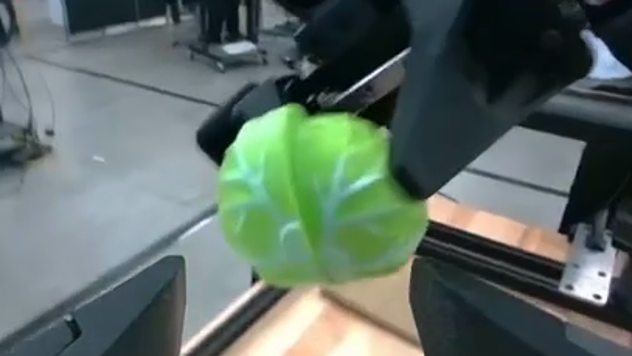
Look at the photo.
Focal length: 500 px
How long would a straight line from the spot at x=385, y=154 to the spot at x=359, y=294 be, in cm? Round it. 54 cm
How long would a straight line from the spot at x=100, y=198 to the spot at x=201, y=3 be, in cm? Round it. 310 cm
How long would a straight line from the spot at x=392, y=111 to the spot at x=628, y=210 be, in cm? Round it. 50 cm
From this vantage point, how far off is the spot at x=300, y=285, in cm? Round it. 13 cm
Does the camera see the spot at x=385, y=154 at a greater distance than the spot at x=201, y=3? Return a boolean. false
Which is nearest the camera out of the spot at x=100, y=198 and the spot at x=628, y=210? the spot at x=628, y=210
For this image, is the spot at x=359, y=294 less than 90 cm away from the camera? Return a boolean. true
